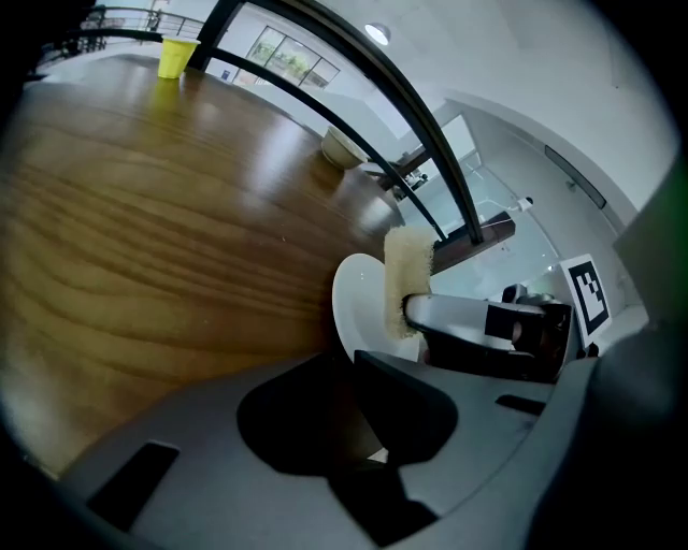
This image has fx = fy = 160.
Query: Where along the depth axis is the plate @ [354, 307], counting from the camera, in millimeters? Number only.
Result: 166
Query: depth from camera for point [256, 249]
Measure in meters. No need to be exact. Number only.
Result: 0.12
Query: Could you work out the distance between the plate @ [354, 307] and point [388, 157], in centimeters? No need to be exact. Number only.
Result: 235
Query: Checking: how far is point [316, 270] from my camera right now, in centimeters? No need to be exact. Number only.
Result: 15
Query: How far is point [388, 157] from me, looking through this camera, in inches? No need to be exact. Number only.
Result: 72
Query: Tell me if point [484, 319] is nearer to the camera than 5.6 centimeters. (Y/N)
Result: N.
